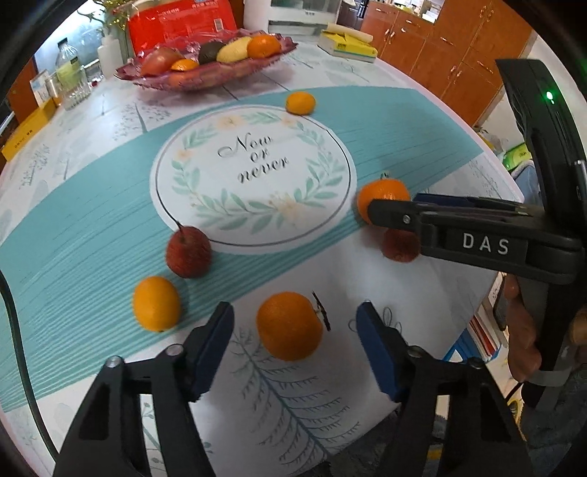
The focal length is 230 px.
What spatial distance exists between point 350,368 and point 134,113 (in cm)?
39.5

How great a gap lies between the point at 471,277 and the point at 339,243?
159 millimetres

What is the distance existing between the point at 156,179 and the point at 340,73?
0.40 meters

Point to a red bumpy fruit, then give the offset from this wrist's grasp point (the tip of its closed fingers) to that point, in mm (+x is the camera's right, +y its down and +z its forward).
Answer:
(188, 257), offset (-64, -30, -2)

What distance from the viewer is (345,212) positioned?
0.19 m

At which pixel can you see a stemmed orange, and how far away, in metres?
(289, 324), 0.113 metres

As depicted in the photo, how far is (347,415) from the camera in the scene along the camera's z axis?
12.1 cm

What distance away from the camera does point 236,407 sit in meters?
0.12

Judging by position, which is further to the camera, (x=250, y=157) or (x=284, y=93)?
(x=284, y=93)

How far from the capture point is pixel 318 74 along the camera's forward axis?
1.064ft

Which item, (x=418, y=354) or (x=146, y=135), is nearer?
(x=418, y=354)

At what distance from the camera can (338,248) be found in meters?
0.17

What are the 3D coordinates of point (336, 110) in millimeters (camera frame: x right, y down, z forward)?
(62, -190, 265)

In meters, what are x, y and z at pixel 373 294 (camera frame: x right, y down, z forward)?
(0.062, 0.035, 0.161)

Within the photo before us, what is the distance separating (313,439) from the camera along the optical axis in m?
0.11

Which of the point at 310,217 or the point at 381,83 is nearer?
the point at 310,217

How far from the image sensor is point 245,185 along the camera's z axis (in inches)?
7.35

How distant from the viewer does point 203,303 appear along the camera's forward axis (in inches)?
5.54

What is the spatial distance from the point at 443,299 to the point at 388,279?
0.210ft
